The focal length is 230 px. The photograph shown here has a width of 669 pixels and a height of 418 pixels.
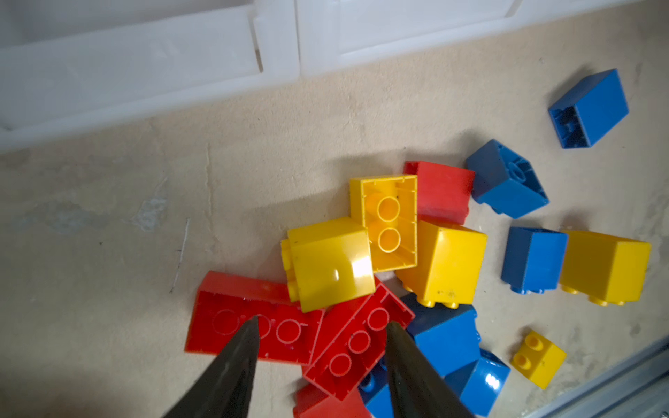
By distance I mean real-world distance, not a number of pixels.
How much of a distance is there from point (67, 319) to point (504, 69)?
291 mm

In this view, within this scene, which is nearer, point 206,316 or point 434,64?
point 206,316

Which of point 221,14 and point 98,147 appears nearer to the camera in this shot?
point 221,14

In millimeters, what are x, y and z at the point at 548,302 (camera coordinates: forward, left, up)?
(190, -183, -76)

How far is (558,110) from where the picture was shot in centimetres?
16.2

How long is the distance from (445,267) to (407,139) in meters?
0.07

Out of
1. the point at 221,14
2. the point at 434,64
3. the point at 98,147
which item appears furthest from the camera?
the point at 434,64

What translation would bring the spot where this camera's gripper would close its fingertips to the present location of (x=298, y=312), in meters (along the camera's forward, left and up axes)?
(0.033, 0.012, -0.005)

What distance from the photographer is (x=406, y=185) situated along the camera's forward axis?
12.7 cm

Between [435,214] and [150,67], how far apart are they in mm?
149

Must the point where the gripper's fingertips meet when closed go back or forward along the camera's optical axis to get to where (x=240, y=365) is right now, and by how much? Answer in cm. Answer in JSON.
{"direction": "back", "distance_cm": 1.8}

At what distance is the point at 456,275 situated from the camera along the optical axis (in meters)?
0.13

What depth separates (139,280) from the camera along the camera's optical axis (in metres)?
0.13

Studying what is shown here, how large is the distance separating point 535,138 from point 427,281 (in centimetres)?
13.1

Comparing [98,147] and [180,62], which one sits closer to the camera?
[180,62]

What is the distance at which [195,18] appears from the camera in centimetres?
7.7

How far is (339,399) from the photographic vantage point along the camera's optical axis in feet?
0.45

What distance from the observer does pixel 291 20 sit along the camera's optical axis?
0.08 m

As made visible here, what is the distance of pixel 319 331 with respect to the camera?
13.3cm

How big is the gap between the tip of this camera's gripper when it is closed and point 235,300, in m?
0.05

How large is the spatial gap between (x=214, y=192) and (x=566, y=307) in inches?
11.12

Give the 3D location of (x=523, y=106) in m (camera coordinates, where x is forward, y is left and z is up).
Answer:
(0.161, -0.138, 0.062)

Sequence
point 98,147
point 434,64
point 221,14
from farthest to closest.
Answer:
point 434,64 > point 98,147 > point 221,14

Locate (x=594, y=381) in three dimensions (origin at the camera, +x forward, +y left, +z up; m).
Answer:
(0.212, -0.245, -0.151)

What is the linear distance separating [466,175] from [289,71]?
115 mm

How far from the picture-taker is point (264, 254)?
14.0 cm

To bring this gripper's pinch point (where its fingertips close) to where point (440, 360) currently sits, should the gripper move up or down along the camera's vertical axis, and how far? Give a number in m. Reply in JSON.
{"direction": "down", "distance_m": 0.035}
